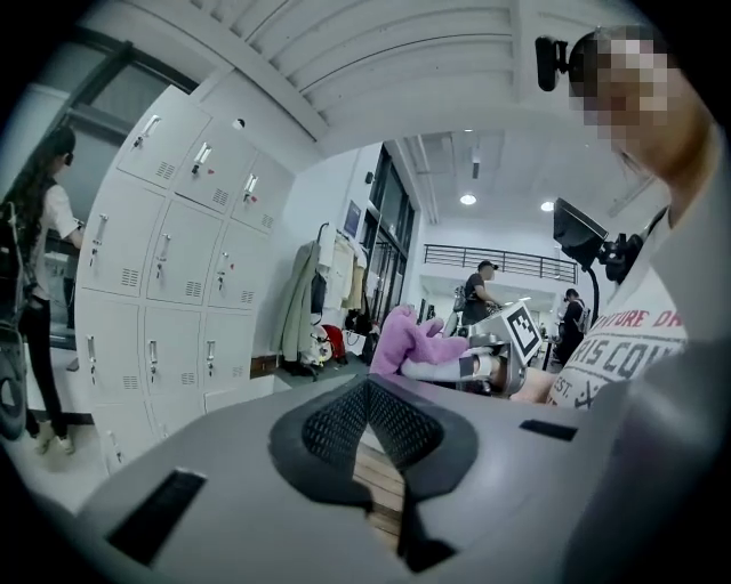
The real-world distance between the spot at (440, 300) and the spot at (248, 220) is approximately 6.9 m.
The spot at (248, 220) is at a depth of 0.8 m.
In terms of distance to the camera, between the spot at (314, 421) and the spot at (295, 138) the larger belongs to the spot at (295, 138).
The distance from the camera to the spot at (416, 154) is 3.8 m.
The depth of the spot at (272, 265) is 1.4 m.
Comparing the spot at (404, 362) with the spot at (440, 300), the object at greater depth is the spot at (440, 300).
